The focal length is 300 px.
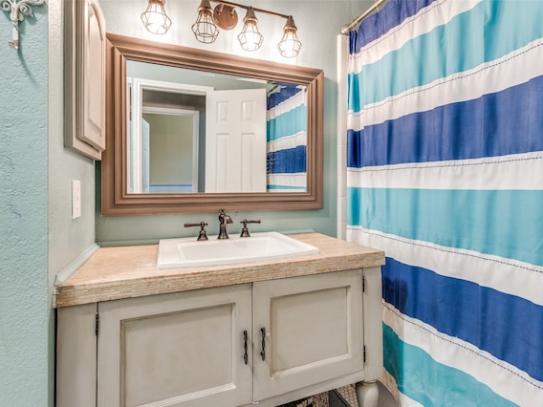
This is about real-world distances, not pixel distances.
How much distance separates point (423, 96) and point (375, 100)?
0.32 meters

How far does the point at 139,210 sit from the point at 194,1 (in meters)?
1.05

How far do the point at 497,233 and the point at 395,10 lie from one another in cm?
111

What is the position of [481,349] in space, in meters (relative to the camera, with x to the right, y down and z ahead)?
(0.72, 0.50, 1.04)

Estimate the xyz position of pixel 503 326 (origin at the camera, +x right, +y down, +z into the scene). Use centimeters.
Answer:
(74, 39, 97)

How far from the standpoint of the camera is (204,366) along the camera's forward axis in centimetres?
96

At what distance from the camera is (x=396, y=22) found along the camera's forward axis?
143 centimetres

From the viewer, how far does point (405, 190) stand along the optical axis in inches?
54.1

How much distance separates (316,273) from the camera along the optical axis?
42.9 inches

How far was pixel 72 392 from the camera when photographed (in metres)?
0.80

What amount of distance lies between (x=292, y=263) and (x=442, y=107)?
33.1 inches

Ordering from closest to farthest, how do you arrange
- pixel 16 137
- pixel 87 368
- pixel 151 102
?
pixel 16 137
pixel 87 368
pixel 151 102

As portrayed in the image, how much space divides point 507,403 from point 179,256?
1.17 m

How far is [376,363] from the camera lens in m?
1.21

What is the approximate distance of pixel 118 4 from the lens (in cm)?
137

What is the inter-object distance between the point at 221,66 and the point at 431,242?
1.27m

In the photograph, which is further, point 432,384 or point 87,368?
point 432,384

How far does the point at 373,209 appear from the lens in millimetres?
1594

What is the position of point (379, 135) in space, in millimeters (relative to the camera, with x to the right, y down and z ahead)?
(545, -346, 1540)

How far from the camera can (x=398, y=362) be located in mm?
1398

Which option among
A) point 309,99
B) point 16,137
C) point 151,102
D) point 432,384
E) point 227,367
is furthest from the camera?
point 309,99

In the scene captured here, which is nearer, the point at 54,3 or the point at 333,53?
the point at 54,3

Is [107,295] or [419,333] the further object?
[419,333]
